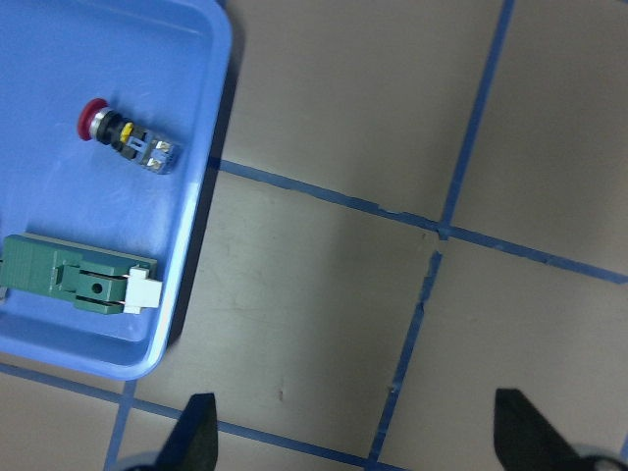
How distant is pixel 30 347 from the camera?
391mm

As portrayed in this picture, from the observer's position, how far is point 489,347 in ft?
1.420

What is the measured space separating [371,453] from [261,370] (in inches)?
5.36

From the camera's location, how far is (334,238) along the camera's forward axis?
0.417 meters

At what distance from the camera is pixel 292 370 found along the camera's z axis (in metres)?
0.430

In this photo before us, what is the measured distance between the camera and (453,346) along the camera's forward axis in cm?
43.2

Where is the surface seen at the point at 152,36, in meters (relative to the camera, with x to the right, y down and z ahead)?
(-0.141, -0.173, 0.392)

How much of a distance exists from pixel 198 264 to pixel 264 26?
218mm

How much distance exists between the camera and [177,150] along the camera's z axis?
0.402m

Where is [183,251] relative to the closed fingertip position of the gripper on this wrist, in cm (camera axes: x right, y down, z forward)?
(-12.4, -4.5, 22.3)

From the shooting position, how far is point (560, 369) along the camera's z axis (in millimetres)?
437

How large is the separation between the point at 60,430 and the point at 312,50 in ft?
1.387

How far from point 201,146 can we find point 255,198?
0.217ft

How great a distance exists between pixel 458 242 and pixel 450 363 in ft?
0.381

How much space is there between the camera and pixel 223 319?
423 mm

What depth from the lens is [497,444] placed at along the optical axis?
5.65 inches

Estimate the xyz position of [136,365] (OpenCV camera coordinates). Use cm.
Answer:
(-15.5, 11.0, 39.1)

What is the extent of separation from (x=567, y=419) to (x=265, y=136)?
0.397m

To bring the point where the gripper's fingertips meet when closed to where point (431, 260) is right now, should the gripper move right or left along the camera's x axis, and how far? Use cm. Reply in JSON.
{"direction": "right", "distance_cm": 9.4}

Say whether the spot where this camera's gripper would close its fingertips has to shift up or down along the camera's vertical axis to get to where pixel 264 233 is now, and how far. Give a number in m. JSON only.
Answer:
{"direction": "up", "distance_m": 0.061}

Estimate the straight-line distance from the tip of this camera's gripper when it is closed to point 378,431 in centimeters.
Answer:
31.2

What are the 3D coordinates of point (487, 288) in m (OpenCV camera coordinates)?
(0.159, 0.048, 0.426)
